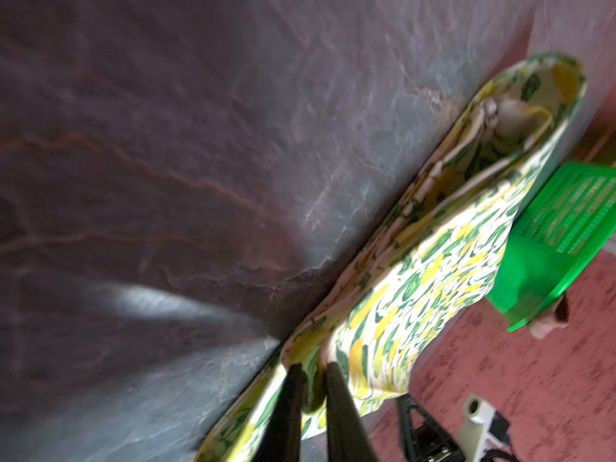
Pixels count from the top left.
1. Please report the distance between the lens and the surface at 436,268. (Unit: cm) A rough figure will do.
It's roughly 17cm from the lens.
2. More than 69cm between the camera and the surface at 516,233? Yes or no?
No
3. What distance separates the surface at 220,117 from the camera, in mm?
Looks like 49mm.
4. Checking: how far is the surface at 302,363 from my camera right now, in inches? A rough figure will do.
I'd say 4in.
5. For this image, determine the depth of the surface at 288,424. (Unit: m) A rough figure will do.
0.07m or so.
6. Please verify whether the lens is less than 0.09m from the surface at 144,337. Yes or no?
Yes
